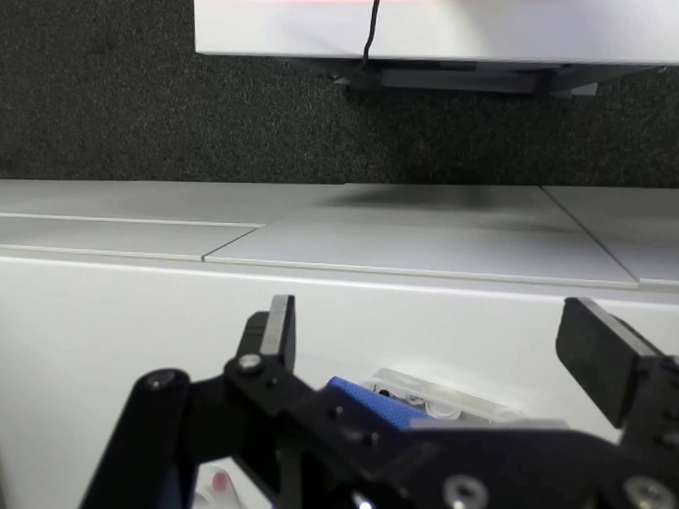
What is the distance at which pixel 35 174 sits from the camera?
1.781 metres

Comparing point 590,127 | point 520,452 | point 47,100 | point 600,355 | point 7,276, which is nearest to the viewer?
point 520,452

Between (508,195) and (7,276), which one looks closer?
(7,276)

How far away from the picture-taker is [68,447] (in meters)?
0.650

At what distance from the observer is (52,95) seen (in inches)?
66.03

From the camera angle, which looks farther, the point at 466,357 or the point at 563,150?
the point at 563,150

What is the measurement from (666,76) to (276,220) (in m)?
0.987

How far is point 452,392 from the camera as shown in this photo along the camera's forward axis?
0.462 meters

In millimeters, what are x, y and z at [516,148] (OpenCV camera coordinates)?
(442, -266, 1298)

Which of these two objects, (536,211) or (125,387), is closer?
(125,387)

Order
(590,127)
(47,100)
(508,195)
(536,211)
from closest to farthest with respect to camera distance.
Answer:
(536,211) → (508,195) → (590,127) → (47,100)

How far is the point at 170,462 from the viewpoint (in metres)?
0.087

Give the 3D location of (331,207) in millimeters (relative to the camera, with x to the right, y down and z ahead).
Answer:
(-15, -83, 916)

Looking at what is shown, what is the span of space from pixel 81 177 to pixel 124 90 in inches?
13.52

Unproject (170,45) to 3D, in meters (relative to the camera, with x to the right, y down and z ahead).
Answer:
(-0.495, -0.613, 1.520)

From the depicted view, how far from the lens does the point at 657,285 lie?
0.447 metres

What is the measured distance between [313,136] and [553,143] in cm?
62.8

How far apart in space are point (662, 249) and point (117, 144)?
1.558m

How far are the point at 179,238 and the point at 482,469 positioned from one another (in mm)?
625

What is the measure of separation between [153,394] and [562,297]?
0.393 meters

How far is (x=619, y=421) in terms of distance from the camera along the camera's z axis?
5.29 inches

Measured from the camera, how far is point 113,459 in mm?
86

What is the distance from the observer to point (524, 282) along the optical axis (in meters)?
0.460
